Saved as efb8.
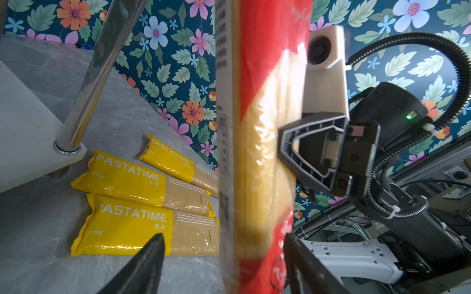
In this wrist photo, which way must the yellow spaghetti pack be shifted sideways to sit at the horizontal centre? right
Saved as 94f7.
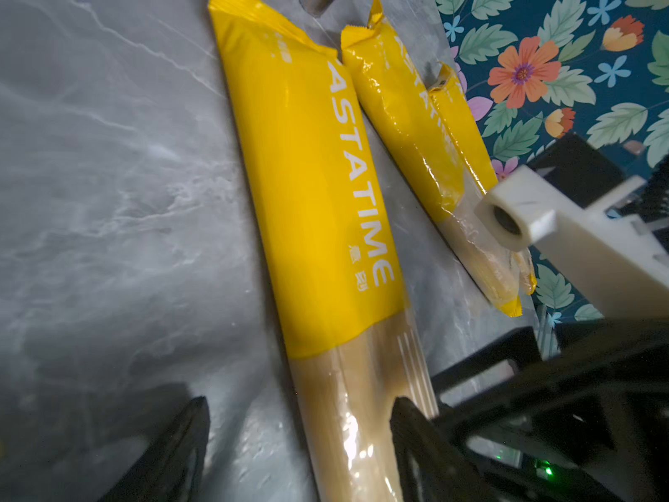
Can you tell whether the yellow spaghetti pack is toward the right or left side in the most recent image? right
